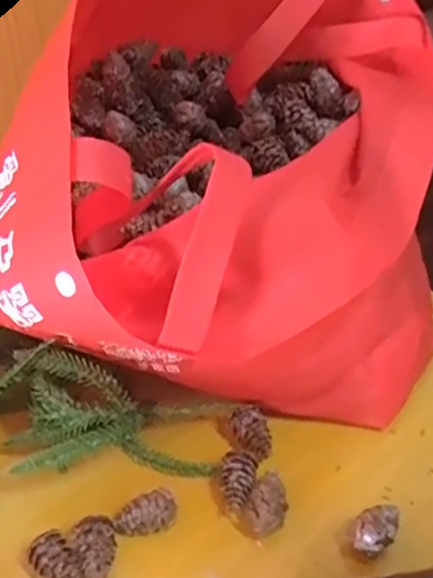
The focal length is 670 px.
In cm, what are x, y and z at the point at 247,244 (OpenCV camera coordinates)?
(1.6, -2.3, 34.8)

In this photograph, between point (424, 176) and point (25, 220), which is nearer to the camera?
point (25, 220)

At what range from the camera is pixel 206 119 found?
1.664 ft

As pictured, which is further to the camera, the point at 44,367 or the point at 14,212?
the point at 44,367

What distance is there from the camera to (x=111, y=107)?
48.3 cm

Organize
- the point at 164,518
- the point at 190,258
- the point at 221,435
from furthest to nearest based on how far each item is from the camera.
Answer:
the point at 221,435, the point at 164,518, the point at 190,258

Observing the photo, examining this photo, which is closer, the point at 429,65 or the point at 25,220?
the point at 25,220

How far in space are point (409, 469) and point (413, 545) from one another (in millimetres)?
53

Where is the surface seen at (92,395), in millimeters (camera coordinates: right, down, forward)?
(-71, 61, 384)

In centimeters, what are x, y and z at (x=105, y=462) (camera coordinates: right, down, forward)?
(-7.0, 10.8, 42.1)

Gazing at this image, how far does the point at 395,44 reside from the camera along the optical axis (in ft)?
1.615

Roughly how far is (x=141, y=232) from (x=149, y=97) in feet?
0.673

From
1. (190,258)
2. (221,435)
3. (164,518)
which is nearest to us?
(190,258)

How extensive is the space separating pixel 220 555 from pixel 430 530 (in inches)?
4.76

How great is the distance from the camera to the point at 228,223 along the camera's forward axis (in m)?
0.321

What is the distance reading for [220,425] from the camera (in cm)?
43.9

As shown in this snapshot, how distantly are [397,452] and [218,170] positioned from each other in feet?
0.751

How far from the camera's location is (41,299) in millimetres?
321

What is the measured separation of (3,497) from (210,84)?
34.0 cm

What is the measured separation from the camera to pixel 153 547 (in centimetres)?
38.0

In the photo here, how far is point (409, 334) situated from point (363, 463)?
8.7cm

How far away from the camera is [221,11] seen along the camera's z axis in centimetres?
53.1

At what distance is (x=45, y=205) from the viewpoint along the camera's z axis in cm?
32.0
